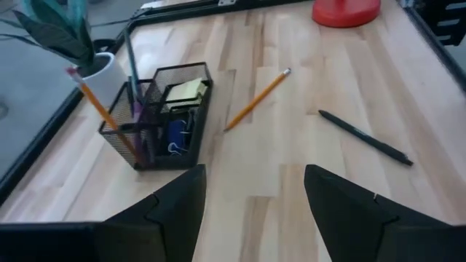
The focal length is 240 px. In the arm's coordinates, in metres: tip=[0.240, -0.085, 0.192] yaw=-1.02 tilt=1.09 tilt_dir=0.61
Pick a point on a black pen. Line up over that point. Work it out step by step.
Black pen: at (364, 137)
Going straight down, the gripper lands: below the picture
Gap right in the picture ≈ 0.159 m
Gap up in the picture ≈ 0.167 m
Picture right, in the arm's axes = (cos(yaw), sin(yaw)) = (cos(-1.02), sin(-1.02)) = (0.523, -0.852)
Picture up, in the arm's axes = (-sin(yaw), cos(yaw)) = (0.852, 0.523)
Move = gap right · picture right + gap up · picture up = 0.159 · (0.523, -0.852) + 0.167 · (0.852, 0.523) = (0.225, -0.048) m
Target = tip + move = (0.240, -0.085) + (0.225, -0.048) = (0.465, -0.133) m
Length of the move = √(0.225² + (-0.048)²) = 0.230 m
Already lined up (within 0.02 m)? 0.230 ≥ 0.02, so no
